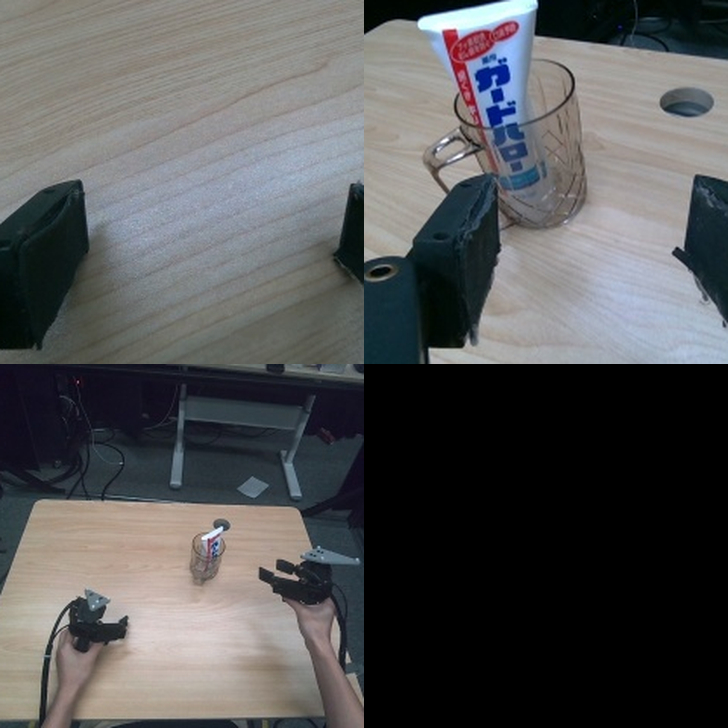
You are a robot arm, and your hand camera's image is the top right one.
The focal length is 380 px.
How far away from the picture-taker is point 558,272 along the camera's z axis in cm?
25.8

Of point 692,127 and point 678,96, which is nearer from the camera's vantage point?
point 692,127

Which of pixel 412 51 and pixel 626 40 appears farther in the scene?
pixel 626 40

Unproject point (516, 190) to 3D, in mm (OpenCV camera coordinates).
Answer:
(-19, 6, 251)

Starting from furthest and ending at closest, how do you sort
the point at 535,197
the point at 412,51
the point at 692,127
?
the point at 412,51 → the point at 692,127 → the point at 535,197

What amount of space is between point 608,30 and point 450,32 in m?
1.690

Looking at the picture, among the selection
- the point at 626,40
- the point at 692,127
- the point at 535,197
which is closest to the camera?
the point at 535,197

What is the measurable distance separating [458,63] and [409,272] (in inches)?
6.16

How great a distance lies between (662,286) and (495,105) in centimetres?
15.1

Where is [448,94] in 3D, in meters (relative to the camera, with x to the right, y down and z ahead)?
(-0.114, -0.102, 0.452)

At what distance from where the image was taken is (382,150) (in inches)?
15.66

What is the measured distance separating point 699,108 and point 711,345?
0.240 meters

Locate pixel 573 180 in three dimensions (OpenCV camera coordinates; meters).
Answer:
(0.020, -0.001, 0.263)

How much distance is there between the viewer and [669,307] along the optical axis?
22.5cm

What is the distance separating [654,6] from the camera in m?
1.848

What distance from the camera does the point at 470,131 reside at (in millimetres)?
226

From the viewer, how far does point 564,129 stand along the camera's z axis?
0.229 meters

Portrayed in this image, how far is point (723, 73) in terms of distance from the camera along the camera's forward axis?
1.244ft

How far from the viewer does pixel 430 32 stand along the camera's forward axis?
196 mm

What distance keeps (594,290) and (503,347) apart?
0.066m

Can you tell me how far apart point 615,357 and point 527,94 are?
15.8 cm

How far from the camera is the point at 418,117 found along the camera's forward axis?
0.429 meters

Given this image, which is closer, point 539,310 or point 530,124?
point 530,124
